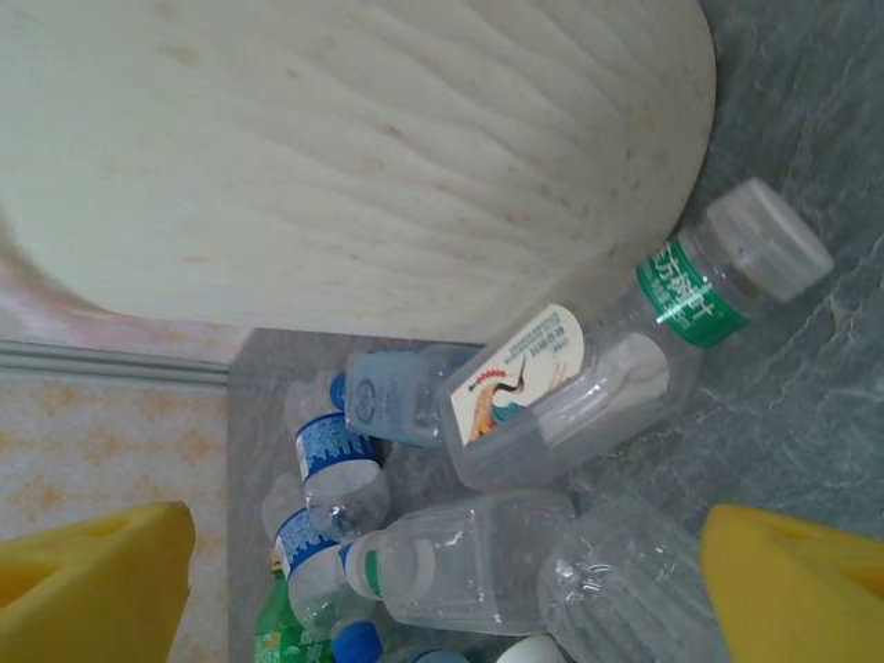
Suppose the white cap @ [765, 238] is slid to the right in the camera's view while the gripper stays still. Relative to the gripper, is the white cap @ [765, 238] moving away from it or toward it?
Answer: Away from it.
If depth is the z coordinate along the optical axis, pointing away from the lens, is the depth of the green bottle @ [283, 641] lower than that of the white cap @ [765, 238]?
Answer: No.
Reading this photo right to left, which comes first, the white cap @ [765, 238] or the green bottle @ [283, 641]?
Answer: The white cap.
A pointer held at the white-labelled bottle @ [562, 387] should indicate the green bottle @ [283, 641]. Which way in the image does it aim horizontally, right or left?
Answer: Left.
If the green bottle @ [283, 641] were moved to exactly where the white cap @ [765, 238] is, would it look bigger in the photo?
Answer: Yes.
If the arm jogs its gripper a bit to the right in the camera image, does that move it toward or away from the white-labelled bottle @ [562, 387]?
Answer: Toward.
